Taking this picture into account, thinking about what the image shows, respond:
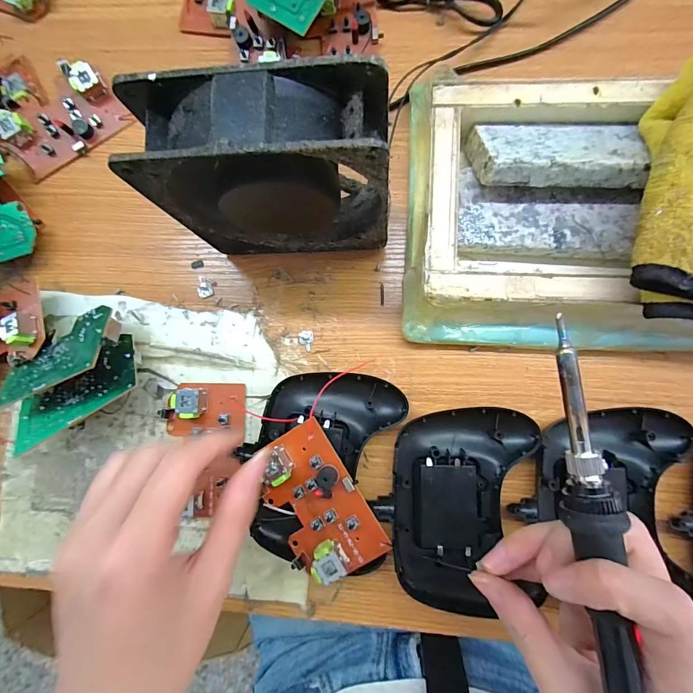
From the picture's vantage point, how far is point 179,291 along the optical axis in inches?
10.65

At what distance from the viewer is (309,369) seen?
25.9cm

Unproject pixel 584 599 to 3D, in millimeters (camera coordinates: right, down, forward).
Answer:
(86, 92, 133)

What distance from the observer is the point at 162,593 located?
0.140 m

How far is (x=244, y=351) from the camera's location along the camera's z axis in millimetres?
261

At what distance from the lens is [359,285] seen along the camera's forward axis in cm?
26.1

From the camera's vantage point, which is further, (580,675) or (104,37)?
(104,37)

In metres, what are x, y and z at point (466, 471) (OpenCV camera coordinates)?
(0.076, 0.079, 0.232)

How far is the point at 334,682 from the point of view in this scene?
0.281 m

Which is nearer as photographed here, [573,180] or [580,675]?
[580,675]

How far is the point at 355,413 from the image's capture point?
24.7 centimetres

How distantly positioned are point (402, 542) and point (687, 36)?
391mm

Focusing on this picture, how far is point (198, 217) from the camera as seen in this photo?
0.224m

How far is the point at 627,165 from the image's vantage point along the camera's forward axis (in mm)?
205

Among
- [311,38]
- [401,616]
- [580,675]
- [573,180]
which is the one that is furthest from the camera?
[311,38]

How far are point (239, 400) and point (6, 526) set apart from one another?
0.194 meters

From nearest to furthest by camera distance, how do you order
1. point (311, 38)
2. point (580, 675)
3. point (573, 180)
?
point (580, 675) → point (573, 180) → point (311, 38)

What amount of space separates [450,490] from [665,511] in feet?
0.449

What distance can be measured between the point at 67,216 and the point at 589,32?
409mm

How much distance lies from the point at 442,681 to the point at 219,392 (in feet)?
0.846

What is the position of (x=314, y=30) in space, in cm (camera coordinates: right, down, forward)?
(-2.4, -23.6, 27.4)

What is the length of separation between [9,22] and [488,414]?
0.482 m

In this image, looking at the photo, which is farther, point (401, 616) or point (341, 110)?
point (401, 616)
